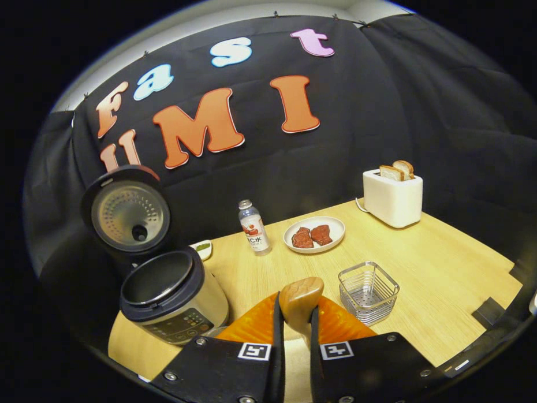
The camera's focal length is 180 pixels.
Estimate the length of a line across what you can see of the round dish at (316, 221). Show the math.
Physical size ≈ 20.2 cm
Edge pixels: (284, 241), (345, 228)
Size in the image = √((345 − 284)² + (241 − 228)²) = 62 px
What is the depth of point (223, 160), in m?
0.669
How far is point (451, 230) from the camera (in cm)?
39.7
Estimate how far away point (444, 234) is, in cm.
39.3
